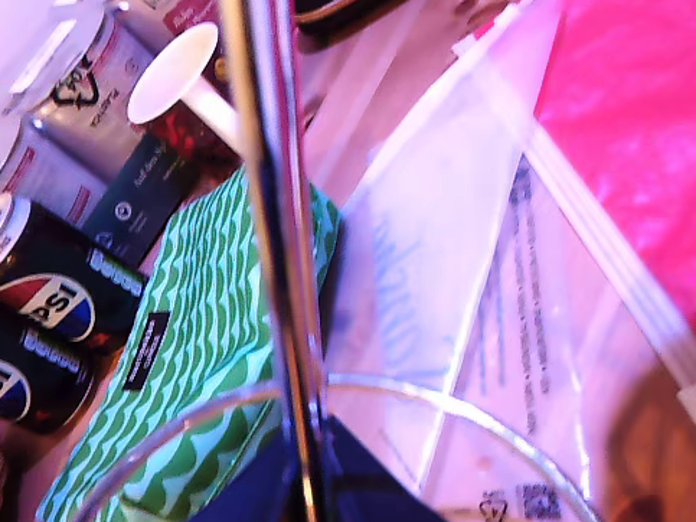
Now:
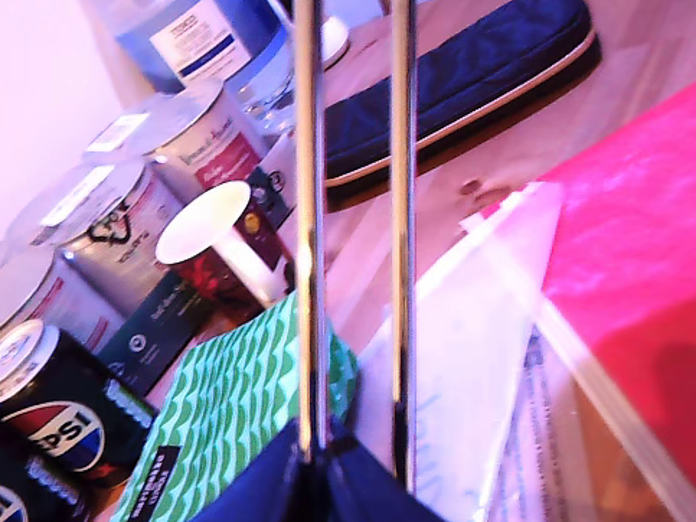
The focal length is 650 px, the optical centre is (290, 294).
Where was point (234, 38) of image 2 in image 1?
out of view
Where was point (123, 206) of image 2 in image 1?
[85, 63]
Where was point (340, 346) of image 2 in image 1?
[318, 197]
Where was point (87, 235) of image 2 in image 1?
[52, 99]
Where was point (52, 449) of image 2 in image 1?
[44, 321]
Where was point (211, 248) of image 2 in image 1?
[180, 102]
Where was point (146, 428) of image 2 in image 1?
[137, 296]
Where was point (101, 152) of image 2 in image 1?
[66, 5]
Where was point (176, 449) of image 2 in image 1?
[166, 314]
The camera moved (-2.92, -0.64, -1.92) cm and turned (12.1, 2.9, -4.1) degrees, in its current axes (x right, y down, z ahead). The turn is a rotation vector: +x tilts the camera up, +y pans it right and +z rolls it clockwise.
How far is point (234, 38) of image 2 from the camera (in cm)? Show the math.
Match in image 1: out of view, so can't triangulate
Estimated depth ≈ 62.9 cm
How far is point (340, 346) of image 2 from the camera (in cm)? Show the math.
Match in image 1: (318, 197)
Lens distortion: small
With the camera's turn undone = (318, 197) rotated by (-12.1, -2.9, 4.1) degrees = (287, 336)
Shift in x = 287 − 340 = -53 px
Pixels from centre = 287 − 290 = -3 px
Depth = (focal length × move right − pixels from centre × move ahead) / shift = (650 × (-2.92) − (-3) × (-1.92)) / (-53) = (-1898 − 5.76) / (-53) = -1903.76 / (-53) = 35.9 cm
